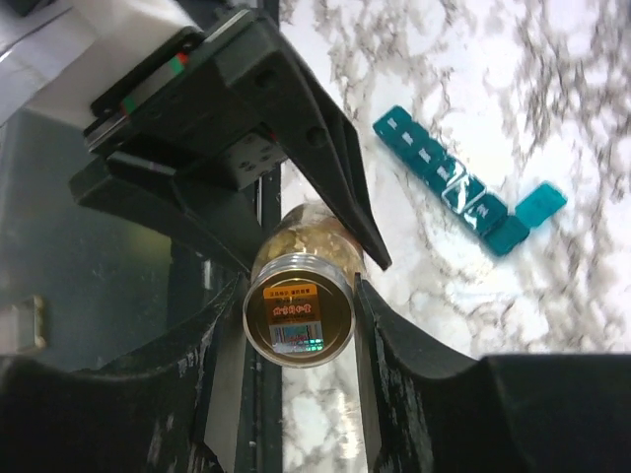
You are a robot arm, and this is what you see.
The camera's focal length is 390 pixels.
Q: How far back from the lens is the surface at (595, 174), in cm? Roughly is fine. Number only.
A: 38
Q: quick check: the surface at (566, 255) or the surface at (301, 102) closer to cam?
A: surface at (301, 102)
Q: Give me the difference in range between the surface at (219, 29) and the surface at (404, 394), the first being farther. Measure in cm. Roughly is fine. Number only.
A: 8
